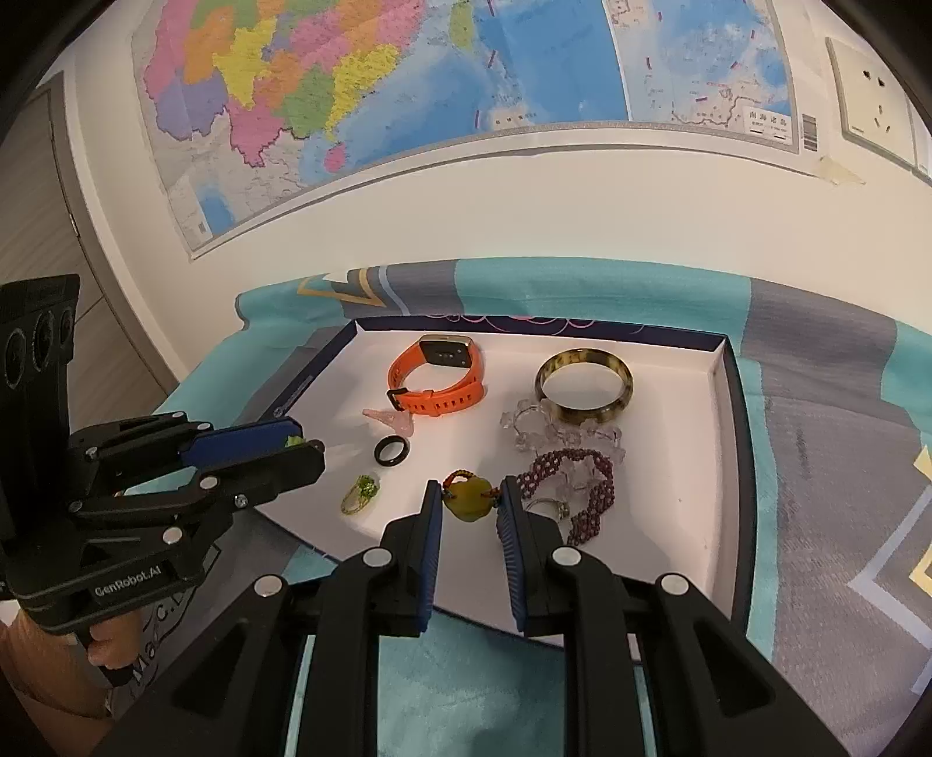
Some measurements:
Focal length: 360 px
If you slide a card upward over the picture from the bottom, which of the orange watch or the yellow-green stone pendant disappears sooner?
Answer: the yellow-green stone pendant
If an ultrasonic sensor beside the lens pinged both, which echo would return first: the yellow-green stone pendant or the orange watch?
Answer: the yellow-green stone pendant
